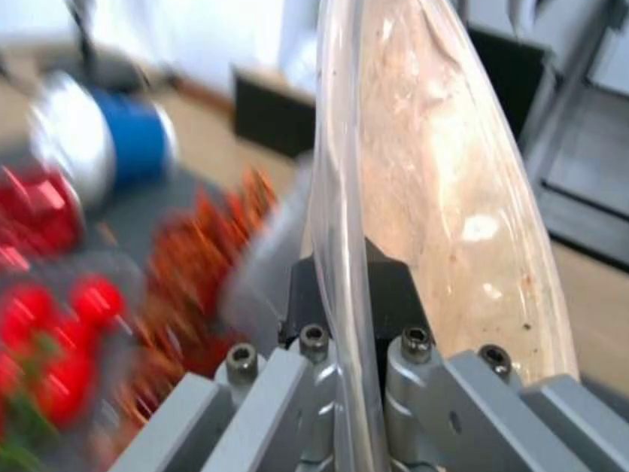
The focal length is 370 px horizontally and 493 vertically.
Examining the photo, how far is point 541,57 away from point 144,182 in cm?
234.9

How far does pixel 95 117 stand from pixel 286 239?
0.685ft

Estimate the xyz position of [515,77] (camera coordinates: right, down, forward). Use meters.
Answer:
(1.197, -0.708, 2.165)

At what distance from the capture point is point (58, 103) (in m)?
0.331

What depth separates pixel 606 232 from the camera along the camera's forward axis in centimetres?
228.3

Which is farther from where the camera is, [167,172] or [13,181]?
[167,172]

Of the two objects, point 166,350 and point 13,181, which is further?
point 13,181

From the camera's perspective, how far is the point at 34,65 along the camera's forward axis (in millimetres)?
628

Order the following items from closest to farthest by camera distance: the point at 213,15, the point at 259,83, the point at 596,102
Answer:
1. the point at 259,83
2. the point at 213,15
3. the point at 596,102

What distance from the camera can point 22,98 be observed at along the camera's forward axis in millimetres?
529

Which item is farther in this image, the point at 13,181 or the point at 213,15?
the point at 213,15

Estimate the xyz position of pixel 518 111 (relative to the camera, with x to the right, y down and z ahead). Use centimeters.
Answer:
(122.8, -55.9, 219.0)

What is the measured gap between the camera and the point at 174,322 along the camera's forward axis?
0.252 meters

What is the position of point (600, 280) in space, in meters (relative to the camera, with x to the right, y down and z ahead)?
(0.383, 0.045, 0.486)

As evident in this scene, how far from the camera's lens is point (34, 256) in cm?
28.5

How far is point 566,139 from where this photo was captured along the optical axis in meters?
2.215

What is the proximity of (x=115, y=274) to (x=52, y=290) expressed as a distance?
4.1cm

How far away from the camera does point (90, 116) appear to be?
1.074ft

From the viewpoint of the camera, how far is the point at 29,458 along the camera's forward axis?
0.606 feet

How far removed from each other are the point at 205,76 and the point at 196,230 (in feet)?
1.284

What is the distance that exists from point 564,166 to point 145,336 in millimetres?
2650

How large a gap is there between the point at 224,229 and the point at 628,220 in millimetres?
2748

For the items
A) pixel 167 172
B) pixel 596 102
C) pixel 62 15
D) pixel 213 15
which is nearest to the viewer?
pixel 167 172
